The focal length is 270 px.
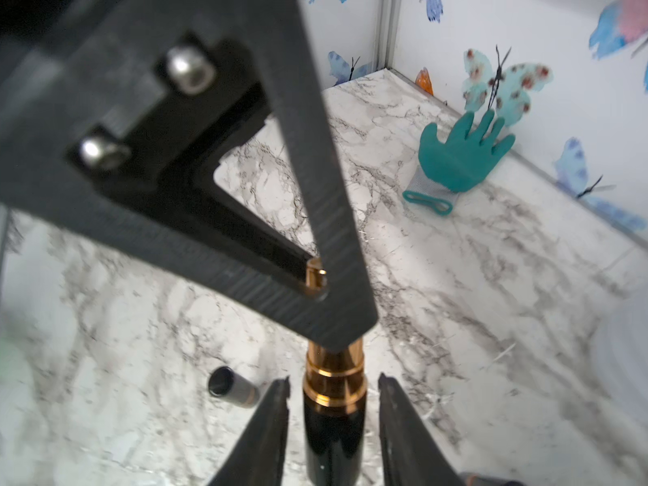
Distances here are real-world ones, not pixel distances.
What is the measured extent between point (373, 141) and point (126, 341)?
42.6cm

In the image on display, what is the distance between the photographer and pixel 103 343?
0.294 meters

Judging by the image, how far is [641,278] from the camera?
306mm

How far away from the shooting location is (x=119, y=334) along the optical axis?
0.299 m

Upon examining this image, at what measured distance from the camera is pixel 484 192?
15.13 inches

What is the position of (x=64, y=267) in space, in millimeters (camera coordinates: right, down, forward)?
(-331, 29, 350)

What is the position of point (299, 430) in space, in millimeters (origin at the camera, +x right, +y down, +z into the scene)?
(-21, 155, 243)

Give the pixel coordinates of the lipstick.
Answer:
[333,437]

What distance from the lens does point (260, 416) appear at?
0.078 meters

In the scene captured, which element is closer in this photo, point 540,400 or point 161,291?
point 540,400

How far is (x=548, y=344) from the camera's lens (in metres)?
0.271

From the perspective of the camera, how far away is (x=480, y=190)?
38.9 centimetres

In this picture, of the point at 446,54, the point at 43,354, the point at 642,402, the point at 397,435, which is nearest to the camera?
the point at 397,435

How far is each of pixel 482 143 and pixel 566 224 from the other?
158 mm

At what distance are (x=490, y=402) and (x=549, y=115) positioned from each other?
386 millimetres

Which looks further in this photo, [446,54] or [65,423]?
[446,54]

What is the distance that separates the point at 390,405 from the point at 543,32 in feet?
1.644

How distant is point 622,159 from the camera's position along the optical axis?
341 mm
